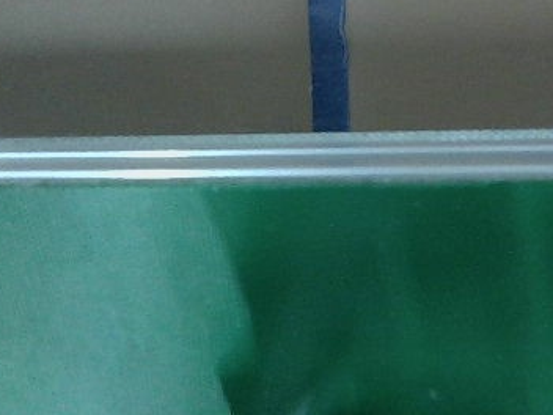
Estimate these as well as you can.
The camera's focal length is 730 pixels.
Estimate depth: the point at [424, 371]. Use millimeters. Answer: 142
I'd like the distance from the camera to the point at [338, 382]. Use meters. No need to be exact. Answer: 0.15
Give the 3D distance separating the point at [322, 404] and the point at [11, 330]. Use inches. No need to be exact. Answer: 3
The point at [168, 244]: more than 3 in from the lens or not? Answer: yes
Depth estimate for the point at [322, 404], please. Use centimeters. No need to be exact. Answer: 15
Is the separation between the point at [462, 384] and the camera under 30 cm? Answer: yes
